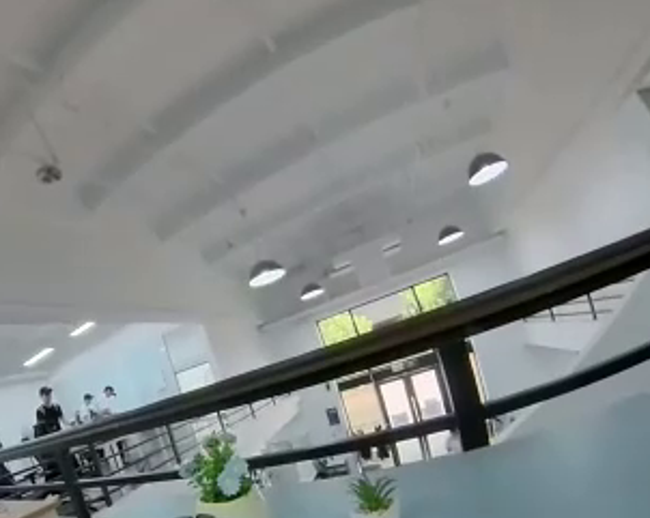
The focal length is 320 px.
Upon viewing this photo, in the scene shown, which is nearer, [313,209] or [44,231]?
[44,231]

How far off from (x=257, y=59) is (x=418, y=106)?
2298 millimetres

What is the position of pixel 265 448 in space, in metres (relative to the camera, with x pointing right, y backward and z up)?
(-0.830, -4.856, -3.151)

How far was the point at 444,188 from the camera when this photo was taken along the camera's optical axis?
6.09 m

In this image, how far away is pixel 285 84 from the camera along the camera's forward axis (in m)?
3.56

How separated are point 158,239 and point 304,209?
2.36 metres

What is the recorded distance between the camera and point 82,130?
2587 millimetres

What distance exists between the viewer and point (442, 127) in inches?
198.39

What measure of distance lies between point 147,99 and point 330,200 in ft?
10.53

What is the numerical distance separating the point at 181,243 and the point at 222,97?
2.69m

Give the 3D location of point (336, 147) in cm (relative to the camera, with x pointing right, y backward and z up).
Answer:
(20.2, -473.7, 151.7)

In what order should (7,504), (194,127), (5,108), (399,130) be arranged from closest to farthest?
(7,504)
(5,108)
(194,127)
(399,130)

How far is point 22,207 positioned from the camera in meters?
2.65

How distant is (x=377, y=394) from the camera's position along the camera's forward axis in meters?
6.85

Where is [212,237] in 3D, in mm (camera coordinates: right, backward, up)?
(-1802, -5268, 412)

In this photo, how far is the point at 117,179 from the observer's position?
331.6 centimetres

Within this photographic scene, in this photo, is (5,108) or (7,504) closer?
(7,504)

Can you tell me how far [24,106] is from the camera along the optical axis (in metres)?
1.95

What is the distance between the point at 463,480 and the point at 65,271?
12.600 ft

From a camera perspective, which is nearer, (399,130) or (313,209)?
(399,130)

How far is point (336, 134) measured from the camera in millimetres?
4409

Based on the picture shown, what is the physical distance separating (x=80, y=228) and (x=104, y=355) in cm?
268.8

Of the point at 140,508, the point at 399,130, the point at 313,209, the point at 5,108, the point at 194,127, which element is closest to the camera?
the point at 140,508
